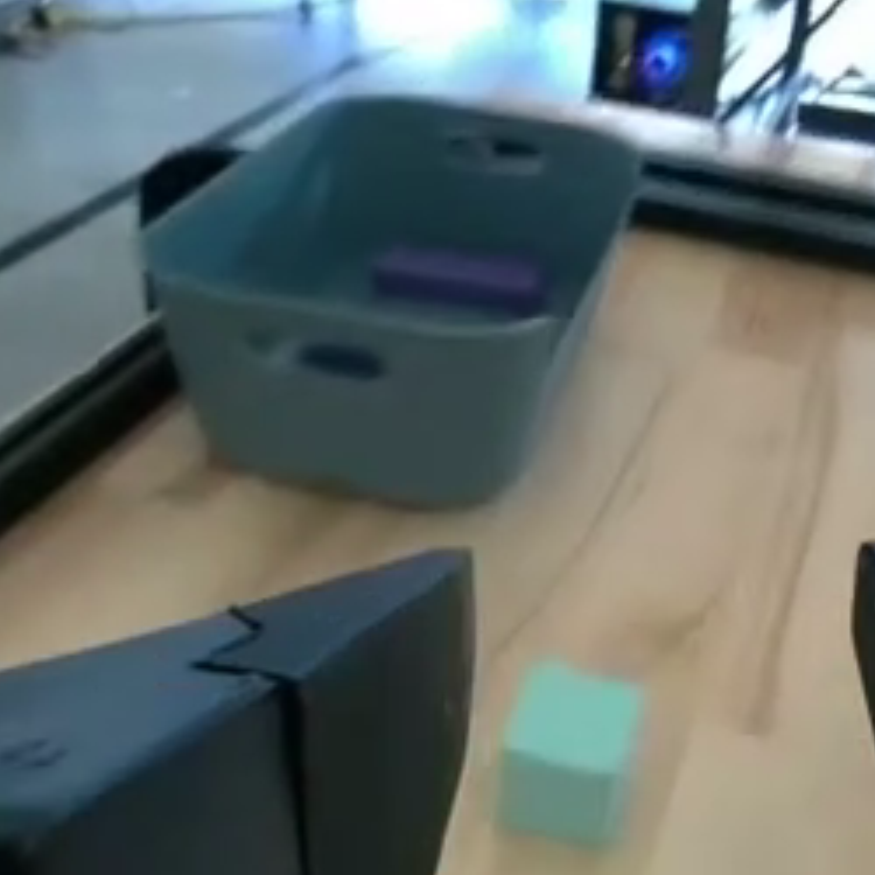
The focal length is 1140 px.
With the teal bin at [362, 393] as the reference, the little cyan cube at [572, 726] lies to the right in the picture.
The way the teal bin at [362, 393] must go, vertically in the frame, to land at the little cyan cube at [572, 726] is down.
